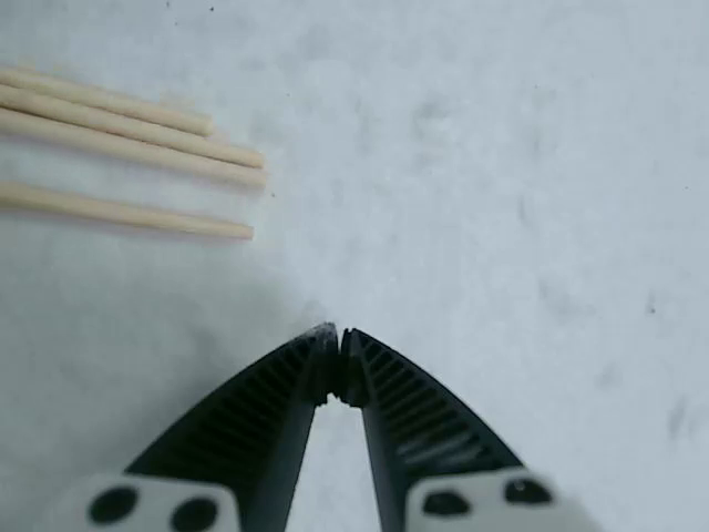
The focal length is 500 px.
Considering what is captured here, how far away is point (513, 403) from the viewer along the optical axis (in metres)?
0.17

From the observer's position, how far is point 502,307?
168 millimetres

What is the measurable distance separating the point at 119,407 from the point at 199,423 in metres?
0.04

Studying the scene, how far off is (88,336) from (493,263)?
0.12 meters

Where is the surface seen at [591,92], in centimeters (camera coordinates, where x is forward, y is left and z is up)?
(19.3, -8.7, 6.7)

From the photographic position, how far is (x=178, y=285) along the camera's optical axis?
134mm

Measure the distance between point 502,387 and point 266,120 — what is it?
112 millimetres

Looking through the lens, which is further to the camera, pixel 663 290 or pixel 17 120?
pixel 663 290

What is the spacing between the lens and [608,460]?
17.5 centimetres

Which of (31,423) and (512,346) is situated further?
(512,346)

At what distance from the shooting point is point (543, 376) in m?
0.17

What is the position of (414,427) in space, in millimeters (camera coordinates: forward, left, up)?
(96, -10, -31)

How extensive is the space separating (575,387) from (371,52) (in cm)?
13.2

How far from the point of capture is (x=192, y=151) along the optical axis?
0.14 m

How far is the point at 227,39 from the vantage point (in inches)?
5.79

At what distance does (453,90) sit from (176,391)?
12.9 cm

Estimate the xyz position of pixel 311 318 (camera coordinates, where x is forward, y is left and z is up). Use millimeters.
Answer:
(145, 16, -15)

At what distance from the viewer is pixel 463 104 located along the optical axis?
0.17m

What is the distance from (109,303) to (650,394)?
0.602 feet

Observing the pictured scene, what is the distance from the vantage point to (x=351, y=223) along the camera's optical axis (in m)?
0.15

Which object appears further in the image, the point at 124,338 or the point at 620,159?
the point at 620,159
